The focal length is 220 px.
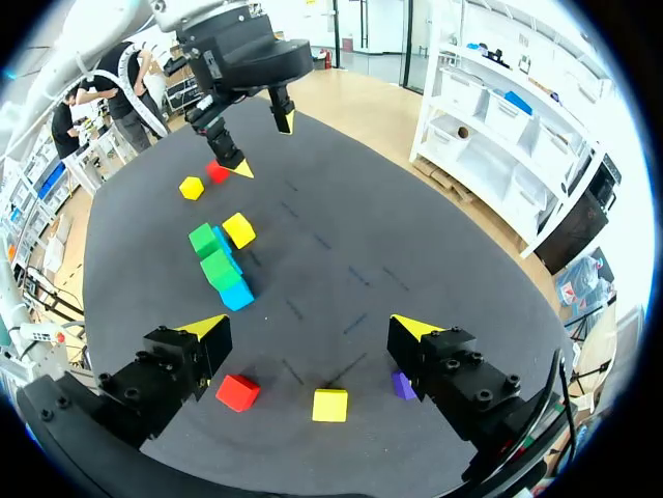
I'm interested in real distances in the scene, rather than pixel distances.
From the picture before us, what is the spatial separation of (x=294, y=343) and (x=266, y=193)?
0.772 feet

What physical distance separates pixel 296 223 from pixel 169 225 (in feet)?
0.77

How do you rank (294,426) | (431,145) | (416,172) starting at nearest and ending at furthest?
(294,426) < (431,145) < (416,172)

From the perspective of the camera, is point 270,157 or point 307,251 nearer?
point 307,251

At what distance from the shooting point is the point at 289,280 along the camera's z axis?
0.26 meters

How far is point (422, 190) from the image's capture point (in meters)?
0.33

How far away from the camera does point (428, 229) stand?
0.948 ft

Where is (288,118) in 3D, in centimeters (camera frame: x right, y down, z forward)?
(-3.9, -16.5, 26.0)

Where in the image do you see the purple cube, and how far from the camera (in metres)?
(402, 387), 0.161 metres

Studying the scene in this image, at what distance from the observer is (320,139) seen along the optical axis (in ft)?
1.40

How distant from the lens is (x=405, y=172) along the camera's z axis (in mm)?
357

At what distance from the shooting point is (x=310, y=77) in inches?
106.43

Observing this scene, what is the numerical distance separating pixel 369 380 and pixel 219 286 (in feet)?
0.61

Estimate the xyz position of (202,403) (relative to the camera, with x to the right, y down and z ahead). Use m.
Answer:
(-0.134, 0.188, 0.177)

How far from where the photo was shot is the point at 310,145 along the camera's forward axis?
414 millimetres

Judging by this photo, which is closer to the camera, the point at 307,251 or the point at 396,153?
the point at 307,251

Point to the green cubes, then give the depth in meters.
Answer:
[214, 257], 0.215 meters

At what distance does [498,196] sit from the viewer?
1033 millimetres

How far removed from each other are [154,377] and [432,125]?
1.55m
